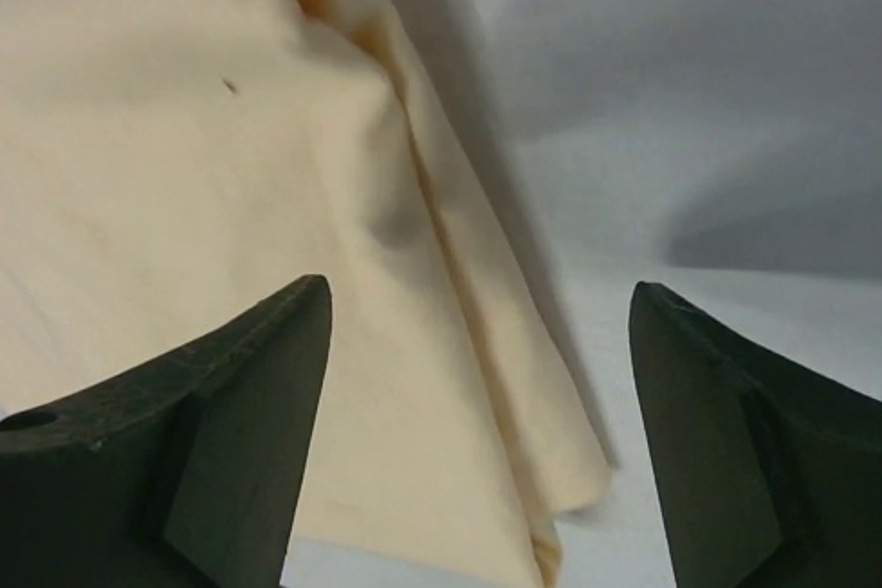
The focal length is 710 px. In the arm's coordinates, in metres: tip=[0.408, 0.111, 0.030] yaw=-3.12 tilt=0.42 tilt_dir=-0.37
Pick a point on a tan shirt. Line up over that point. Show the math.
Tan shirt: pixel (136, 175)
Where the gripper would land: (520, 222)
Offset right in the image ≈ -0.101 m
Offset up in the image ≈ -0.004 m
Image right, in the arm's axes = (cos(yaw), sin(yaw)) = (cos(-3.12), sin(-3.12)) = (-1.000, -0.022)
Image up, in the arm's axes = (-sin(yaw), cos(yaw)) = (0.022, -1.000)
Move = offset right * image right + offset up * image up = -0.101 * (-1.000, -0.022) + (-0.004) * (0.022, -1.000) = (0.101, 0.006) m
Target = tip + move = (0.408, 0.111) + (0.101, 0.006) = (0.509, 0.117) m
Length of the move = sqrt(0.101^2 + 0.006^2) = 0.101 m
Lined up before the move (within 0.02 m)? 0.101 >= 0.02, so no
